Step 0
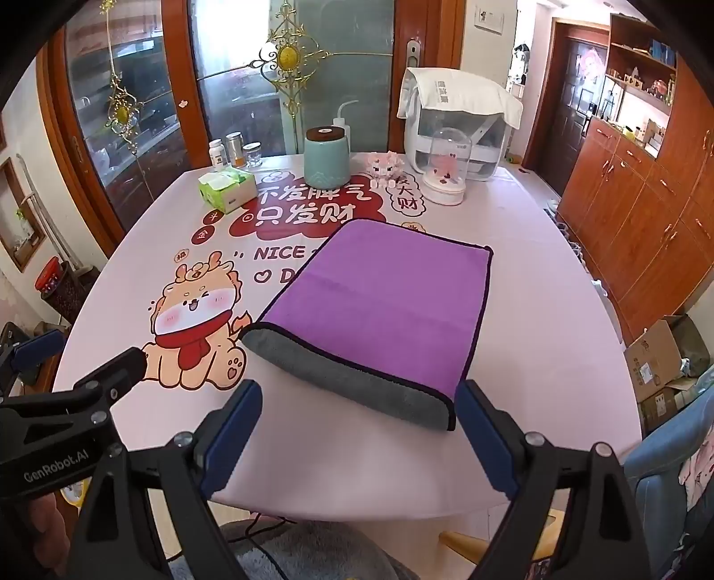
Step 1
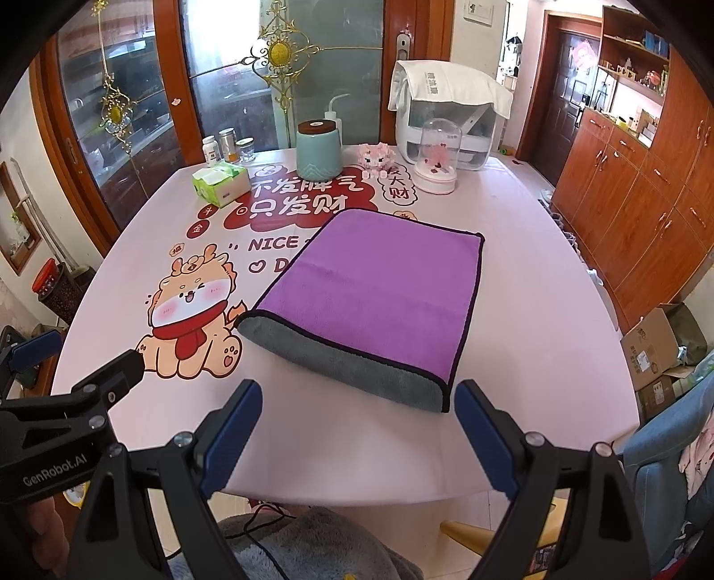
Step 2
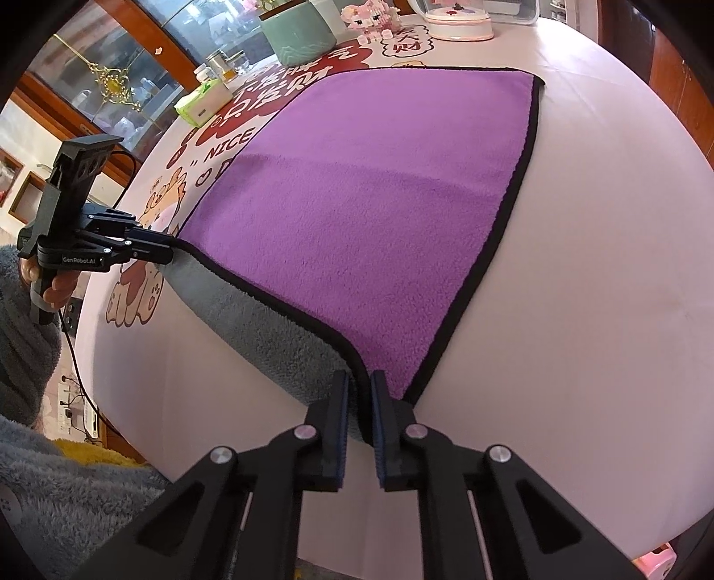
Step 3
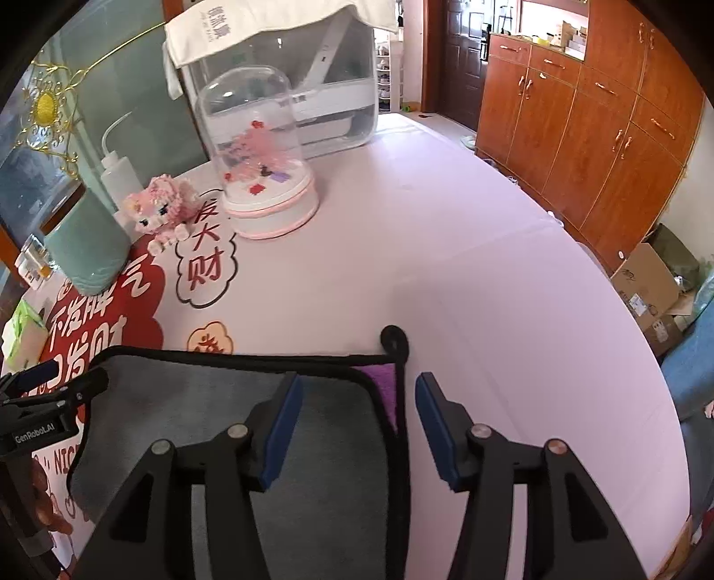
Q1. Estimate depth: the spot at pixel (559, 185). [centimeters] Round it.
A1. About 118 centimeters from the camera.

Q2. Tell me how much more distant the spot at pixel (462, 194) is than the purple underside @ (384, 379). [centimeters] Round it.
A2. About 13 centimeters.

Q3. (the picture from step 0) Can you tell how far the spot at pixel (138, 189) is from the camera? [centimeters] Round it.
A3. Somewhere near 89 centimeters.

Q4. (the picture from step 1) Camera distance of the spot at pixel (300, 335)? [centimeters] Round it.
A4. 34 centimeters, roughly.

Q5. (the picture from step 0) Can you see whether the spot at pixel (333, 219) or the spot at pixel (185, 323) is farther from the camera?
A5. It's the spot at pixel (333, 219).

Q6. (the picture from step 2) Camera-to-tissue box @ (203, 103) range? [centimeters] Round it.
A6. Somewhere near 36 centimeters.

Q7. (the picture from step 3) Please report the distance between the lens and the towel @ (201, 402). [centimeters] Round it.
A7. Maybe 17 centimeters.

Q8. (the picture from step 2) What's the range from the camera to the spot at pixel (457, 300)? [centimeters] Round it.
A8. 13 centimeters from the camera.

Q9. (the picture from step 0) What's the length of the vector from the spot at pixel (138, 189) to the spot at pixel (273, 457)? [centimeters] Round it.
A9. It's about 134 centimeters.

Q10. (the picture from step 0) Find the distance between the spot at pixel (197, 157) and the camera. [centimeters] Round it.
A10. It's roughly 72 centimeters from the lens.

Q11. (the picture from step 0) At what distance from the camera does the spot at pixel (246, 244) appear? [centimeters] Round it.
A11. The camera is 49 centimeters from the spot at pixel (246, 244).

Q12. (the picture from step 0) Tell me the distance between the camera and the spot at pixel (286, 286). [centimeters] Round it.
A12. Approximately 42 centimeters.

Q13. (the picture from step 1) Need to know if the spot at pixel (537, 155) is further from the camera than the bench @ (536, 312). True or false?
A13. true

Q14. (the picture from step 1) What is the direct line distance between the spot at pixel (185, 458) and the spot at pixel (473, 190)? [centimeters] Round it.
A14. It's about 72 centimeters.

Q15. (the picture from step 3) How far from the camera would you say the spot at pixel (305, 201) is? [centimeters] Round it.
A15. I'd say 26 centimeters.

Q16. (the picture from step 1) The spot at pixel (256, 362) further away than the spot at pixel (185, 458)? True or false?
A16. true

